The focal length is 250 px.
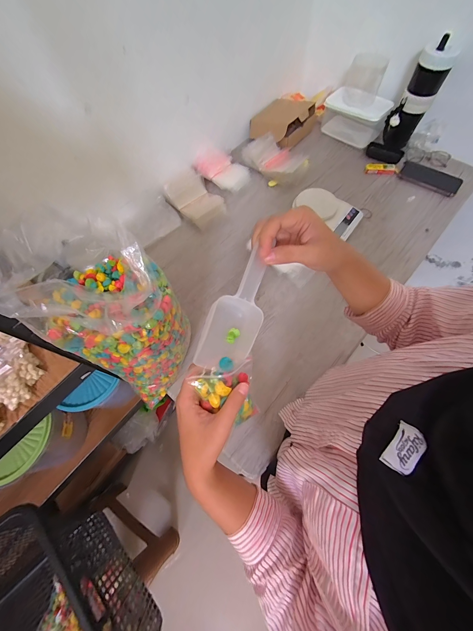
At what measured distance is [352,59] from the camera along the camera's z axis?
2.368 ft

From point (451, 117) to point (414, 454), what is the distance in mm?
1060

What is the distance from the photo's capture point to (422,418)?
18.6cm

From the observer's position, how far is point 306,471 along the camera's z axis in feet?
0.844

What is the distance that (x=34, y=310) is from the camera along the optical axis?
0.732ft

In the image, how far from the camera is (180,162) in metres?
0.727

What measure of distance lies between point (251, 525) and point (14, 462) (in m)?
0.621

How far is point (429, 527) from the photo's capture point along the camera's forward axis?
0.470ft

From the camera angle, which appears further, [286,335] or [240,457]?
[286,335]

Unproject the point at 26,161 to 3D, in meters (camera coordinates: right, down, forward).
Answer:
(-0.452, -0.332, 0.542)

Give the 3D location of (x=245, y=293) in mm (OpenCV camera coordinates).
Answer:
(9, -22, 251)

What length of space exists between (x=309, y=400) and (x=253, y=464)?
18.7 cm

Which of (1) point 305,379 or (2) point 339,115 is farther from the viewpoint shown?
(2) point 339,115

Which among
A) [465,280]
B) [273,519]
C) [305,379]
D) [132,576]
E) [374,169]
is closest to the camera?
[273,519]

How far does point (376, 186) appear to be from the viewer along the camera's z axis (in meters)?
0.744

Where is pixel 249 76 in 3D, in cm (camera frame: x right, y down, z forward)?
(4.4, -81.2, 85.5)

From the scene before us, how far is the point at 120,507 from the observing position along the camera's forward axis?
3.218 feet

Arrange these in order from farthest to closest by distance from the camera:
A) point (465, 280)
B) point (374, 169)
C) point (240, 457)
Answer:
1. point (465, 280)
2. point (374, 169)
3. point (240, 457)

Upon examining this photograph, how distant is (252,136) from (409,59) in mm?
458

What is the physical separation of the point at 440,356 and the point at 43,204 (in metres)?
0.793

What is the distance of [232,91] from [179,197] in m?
0.474

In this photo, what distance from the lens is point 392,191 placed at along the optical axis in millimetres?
735

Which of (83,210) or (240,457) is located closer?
(240,457)
